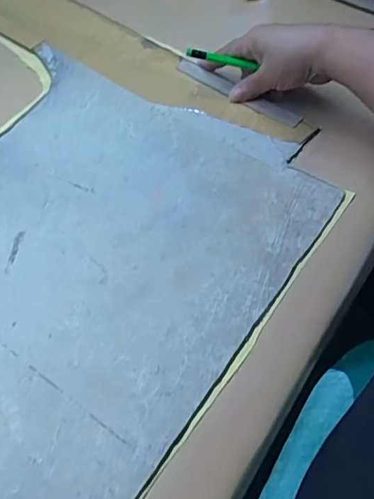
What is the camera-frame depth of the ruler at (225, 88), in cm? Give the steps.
Edges: (179, 63), (300, 123)
Actual size across the view ≈ 12.9 cm
Apparent size = sqrt((300 - 179)^2 + (123 - 63)^2) = 135 px
Focal length ≈ 480 px
Distance from the camera = focal length * actual size / apparent size = 480 * 12.9 / 135 = 45.9 cm
